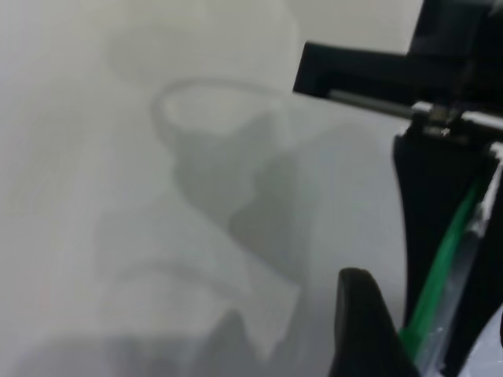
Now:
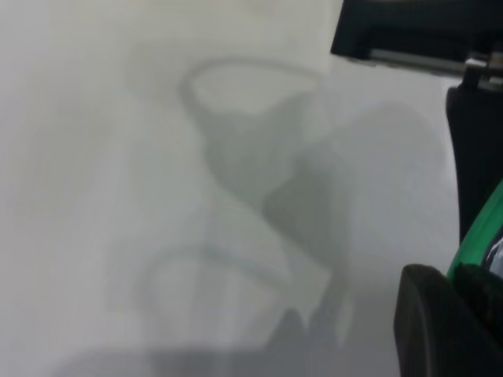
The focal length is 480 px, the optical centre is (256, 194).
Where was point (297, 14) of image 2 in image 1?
[251, 46]
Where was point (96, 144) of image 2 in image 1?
[50, 170]
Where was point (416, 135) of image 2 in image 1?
[358, 165]
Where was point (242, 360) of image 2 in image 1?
out of view
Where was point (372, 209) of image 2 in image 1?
[313, 235]
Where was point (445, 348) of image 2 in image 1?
on the gripper
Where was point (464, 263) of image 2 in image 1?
on the gripper
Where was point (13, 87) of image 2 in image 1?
out of view
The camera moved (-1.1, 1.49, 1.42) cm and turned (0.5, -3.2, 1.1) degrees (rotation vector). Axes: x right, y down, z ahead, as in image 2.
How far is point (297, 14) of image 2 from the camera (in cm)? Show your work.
In image 1: (251, 46)
Lens distortion: small
Corrected for the turn = (251, 46) rotated by (-0.5, 3.2, -1.1) degrees = (275, 50)
Disparity in y = 50 - 14 = 36 px
Pixels from centre = 50 - 194 = -144 px
Depth = (focal length * move down - pixels from centre * move ahead) / disparity = (480 * 1.49 - (-144) * 1.42) / 36 = (715.2 - (-204.48)) / 36 = 919.68 / 36 = 25.5 cm
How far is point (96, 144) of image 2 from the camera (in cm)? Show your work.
In image 1: (50, 170)
Lens distortion: small
Corrected for the turn = (50, 170) rotated by (-0.5, 3.2, -1.1) degrees = (81, 178)
Disparity in y = 178 - 144 = 34 px
Pixels from centre = 178 - 194 = -16 px
Depth = (focal length * move down - pixels from centre * move ahead) / disparity = (480 * 1.49 - (-16) * 1.42) / 34 = (715.2 - (-22.72)) / 34 = 737.92 / 34 = 21.7 cm
